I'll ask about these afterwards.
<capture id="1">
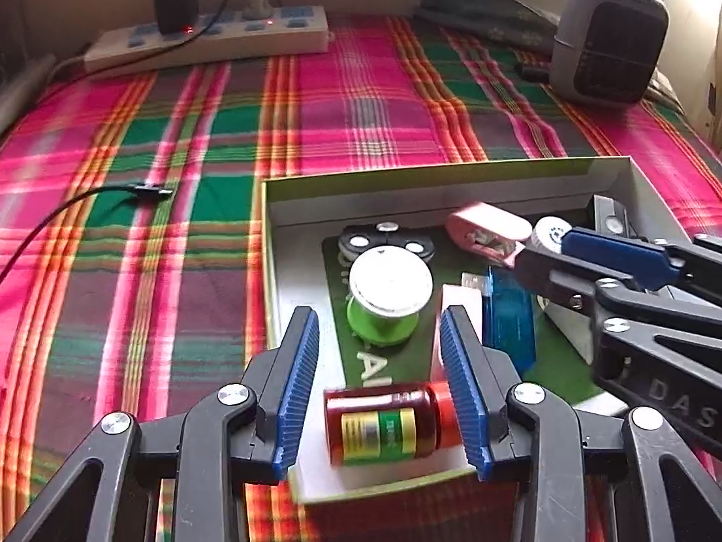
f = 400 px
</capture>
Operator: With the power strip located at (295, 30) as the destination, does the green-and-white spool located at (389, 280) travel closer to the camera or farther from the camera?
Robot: farther
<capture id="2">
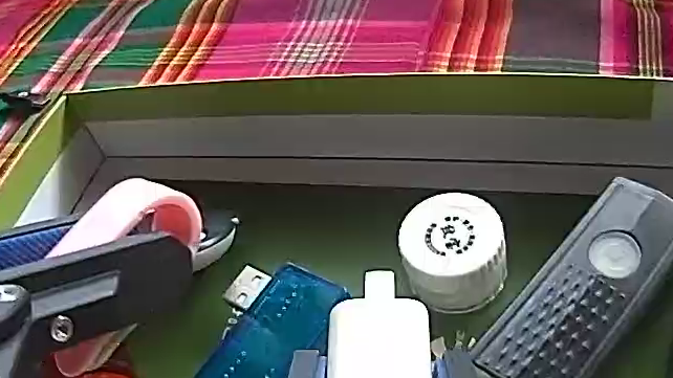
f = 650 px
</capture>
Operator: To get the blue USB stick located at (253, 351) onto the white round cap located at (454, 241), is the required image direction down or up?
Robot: up
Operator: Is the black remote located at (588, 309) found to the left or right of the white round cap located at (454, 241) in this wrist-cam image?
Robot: right
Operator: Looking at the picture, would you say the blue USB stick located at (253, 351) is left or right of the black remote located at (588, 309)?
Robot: left
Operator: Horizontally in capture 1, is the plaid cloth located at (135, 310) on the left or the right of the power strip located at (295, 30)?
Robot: left
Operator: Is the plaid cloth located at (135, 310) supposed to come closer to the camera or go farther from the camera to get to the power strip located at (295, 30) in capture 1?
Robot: farther
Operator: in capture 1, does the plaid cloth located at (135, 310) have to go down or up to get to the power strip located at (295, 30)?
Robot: up
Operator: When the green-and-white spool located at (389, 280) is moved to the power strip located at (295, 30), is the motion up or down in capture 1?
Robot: up
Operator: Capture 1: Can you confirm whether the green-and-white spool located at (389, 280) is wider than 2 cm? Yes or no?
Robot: yes
